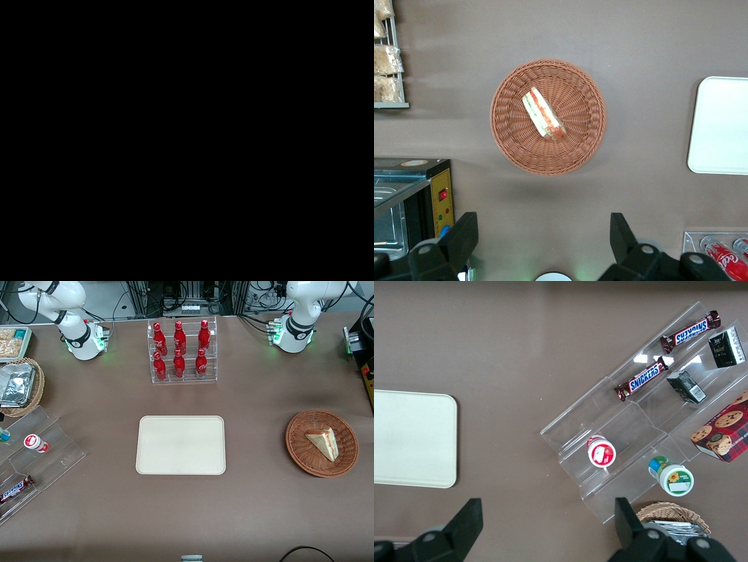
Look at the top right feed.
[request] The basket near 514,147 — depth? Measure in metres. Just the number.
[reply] 0.614
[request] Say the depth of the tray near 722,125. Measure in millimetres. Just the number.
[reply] 622
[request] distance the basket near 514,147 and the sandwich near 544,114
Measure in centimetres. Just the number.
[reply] 15.0
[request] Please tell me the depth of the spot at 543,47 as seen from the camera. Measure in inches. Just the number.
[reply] 23.3
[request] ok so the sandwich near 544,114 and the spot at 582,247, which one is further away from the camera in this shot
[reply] spot at 582,247
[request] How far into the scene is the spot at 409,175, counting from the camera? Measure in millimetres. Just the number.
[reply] 527
